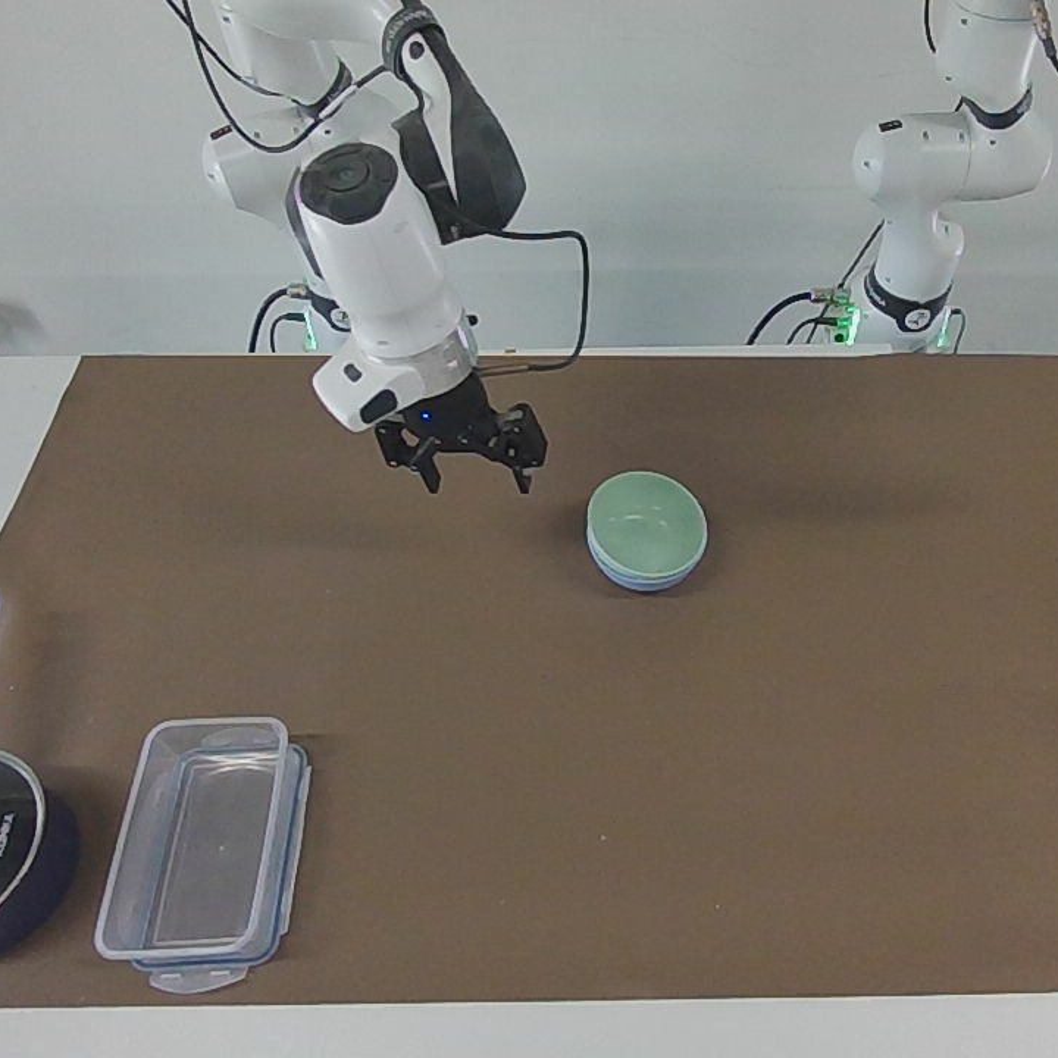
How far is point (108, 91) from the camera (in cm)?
155.0
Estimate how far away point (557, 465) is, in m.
1.137
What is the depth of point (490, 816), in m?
0.878
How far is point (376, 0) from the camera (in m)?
0.709
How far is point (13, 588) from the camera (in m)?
1.006
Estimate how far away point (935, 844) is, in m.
0.869
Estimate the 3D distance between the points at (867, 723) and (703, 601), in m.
0.220
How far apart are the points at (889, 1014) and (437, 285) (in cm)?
71.0
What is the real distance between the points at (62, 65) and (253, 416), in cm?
84.4
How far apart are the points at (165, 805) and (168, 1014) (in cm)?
18.4
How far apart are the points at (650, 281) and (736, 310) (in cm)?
20.9
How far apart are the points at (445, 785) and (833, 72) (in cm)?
135.7
